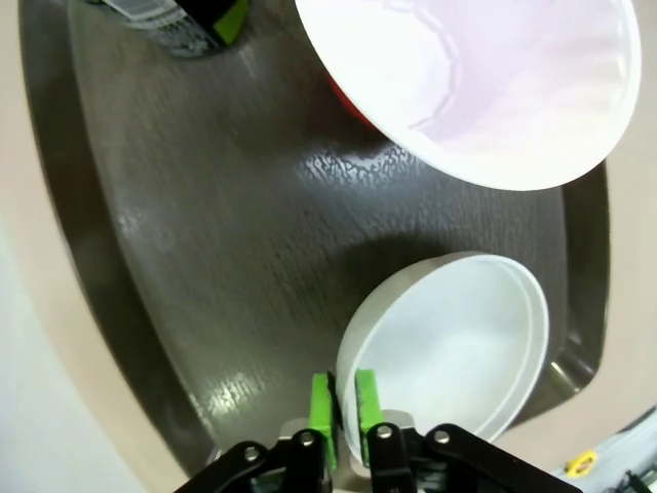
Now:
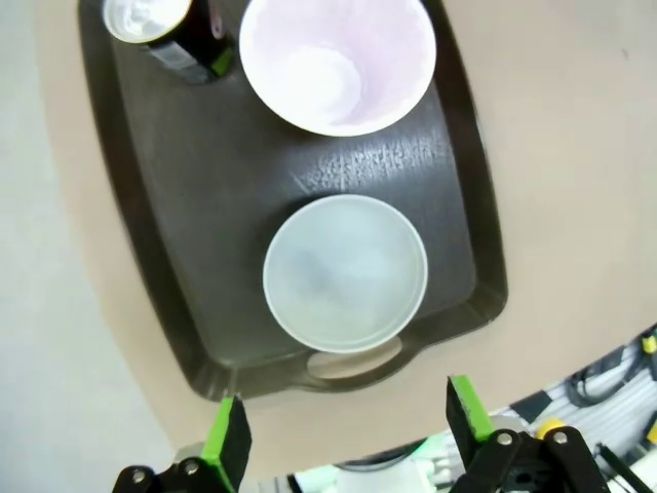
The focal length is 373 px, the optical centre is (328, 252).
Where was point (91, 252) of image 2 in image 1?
[48, 307]
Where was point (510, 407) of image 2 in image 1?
hidden
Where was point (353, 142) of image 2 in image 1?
hidden
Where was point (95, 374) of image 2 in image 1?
[74, 447]
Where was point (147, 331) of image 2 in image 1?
[132, 409]
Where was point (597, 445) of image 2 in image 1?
[626, 471]
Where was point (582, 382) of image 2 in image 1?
hidden
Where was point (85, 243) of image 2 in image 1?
[39, 295]
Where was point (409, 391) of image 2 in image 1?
hidden
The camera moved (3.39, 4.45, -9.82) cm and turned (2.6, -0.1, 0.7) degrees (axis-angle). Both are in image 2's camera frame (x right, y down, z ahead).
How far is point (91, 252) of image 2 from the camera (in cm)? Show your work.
In image 1: (48, 307)
Lens distortion: too large to triangulate
Depth ≈ 27.9 cm
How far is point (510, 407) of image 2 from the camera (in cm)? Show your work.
In image 1: hidden, so can't triangulate
Depth ≈ 52.1 cm
